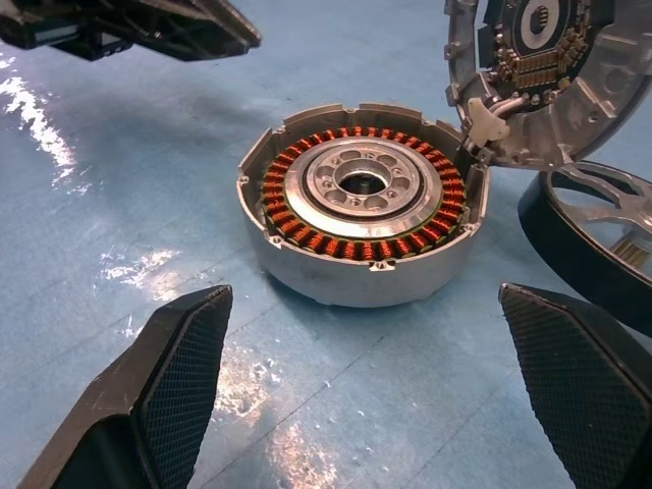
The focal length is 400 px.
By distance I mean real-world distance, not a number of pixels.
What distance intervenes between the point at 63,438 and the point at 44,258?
148mm

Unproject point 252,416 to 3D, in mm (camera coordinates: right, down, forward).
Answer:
(-23, 55, 129)

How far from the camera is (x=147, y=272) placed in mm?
168

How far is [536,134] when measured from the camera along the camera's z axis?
129 mm

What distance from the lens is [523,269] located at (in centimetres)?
16.4

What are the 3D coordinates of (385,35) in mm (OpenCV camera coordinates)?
(50, -166, 313)

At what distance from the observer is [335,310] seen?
15.4 centimetres

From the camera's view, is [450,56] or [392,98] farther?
[392,98]

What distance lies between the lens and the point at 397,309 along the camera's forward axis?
0.153 metres

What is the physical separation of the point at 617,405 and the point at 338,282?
83mm

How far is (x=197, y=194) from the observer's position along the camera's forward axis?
0.651ft

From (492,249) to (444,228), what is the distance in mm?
40

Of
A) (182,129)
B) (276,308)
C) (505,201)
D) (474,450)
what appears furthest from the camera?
(182,129)

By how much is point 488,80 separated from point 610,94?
55 millimetres

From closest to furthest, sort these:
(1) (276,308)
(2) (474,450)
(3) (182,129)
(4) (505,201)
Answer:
1. (2) (474,450)
2. (1) (276,308)
3. (4) (505,201)
4. (3) (182,129)

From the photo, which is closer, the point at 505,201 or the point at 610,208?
the point at 610,208

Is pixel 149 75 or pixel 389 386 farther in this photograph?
pixel 149 75

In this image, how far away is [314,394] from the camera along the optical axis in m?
0.133

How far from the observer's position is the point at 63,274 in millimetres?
168

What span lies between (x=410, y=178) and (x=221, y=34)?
0.387 ft

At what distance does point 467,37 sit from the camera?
0.157 metres

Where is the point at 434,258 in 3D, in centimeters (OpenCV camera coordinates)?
(3.6, 0.4, 12.9)

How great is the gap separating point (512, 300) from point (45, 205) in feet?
0.693
